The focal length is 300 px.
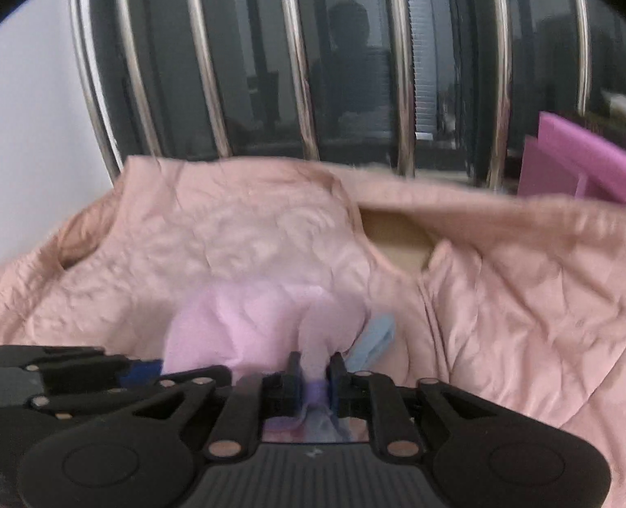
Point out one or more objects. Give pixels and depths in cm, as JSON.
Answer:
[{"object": "quilted jacket", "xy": [520, 286], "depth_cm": 19.7}]

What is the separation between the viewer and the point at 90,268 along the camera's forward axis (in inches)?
12.54

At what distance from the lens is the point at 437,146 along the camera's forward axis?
43.0 centimetres

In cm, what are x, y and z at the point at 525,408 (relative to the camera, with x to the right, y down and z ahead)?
(12.0, 8.2, 12.2)

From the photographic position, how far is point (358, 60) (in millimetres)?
356

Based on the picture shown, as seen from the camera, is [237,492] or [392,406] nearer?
[237,492]

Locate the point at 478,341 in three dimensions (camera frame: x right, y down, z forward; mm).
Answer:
(97, 49, 153)

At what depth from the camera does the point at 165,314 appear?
231mm

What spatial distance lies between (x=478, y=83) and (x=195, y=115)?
1.412 ft

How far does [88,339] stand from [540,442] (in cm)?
31.2

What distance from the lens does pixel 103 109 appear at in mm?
454

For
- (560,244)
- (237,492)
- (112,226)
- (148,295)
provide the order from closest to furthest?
1. (237,492)
2. (560,244)
3. (148,295)
4. (112,226)

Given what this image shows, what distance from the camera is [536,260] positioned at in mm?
186

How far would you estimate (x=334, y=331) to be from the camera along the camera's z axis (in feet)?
0.476

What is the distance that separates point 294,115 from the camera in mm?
406

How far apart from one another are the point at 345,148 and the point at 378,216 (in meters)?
0.172

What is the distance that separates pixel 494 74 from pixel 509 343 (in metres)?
0.342

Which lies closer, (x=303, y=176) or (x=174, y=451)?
(x=174, y=451)
